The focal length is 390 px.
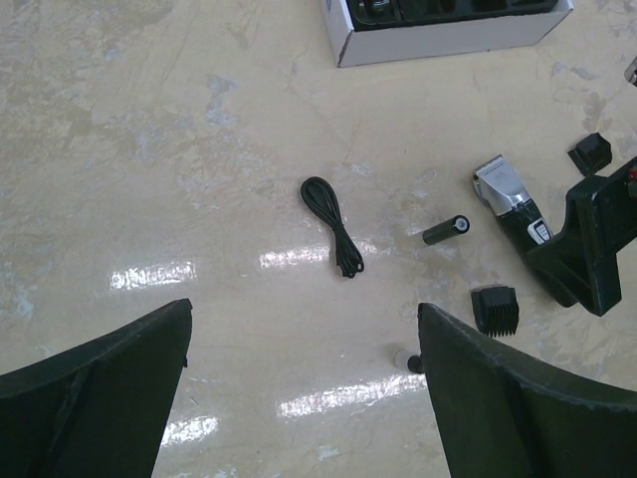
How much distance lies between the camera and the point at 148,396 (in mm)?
110

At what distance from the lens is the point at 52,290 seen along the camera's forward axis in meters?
0.349

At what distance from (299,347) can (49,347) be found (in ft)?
0.735

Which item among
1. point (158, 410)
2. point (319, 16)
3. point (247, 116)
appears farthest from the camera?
point (319, 16)

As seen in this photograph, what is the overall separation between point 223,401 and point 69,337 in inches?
5.93

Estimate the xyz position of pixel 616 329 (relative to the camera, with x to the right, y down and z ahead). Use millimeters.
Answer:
(344, 102, 452)

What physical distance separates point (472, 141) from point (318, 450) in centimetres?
37.5

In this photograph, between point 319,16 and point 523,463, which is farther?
point 319,16

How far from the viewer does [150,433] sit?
111 mm

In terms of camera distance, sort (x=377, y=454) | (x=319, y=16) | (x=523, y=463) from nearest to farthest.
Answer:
(x=523, y=463)
(x=377, y=454)
(x=319, y=16)

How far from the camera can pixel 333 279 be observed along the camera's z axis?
15.70 inches

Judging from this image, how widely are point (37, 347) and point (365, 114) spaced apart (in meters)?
0.394

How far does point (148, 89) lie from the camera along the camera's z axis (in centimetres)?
39.4

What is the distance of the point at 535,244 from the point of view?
1.331 ft

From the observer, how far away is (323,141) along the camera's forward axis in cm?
42.0

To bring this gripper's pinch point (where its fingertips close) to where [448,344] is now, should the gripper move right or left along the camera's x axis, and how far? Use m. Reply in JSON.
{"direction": "right", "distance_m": 0.044}

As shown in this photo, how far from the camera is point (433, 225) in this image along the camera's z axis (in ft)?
1.407

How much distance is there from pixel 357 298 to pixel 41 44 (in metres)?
0.405

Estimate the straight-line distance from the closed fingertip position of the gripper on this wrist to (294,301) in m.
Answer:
0.243

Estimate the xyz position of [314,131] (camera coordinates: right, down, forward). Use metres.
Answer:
(-0.012, -0.119, 0.420)

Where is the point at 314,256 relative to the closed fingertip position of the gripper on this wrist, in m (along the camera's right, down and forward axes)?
(-0.003, -0.010, 0.250)

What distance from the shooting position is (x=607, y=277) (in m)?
0.252

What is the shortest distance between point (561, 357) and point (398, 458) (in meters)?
0.218

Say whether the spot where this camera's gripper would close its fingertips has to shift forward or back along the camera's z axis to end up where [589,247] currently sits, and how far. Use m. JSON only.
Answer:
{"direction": "forward", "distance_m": 0.088}

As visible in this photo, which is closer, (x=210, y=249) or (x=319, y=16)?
(x=210, y=249)

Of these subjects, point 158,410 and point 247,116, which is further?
point 247,116

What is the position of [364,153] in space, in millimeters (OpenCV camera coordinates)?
(44, -97, 427)
